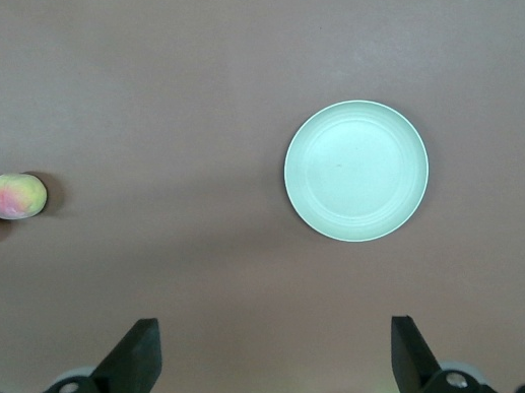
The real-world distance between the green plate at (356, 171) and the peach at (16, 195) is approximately 0.536 metres.
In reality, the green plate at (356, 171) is 0.227 metres wide.
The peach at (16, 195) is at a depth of 0.607 metres.
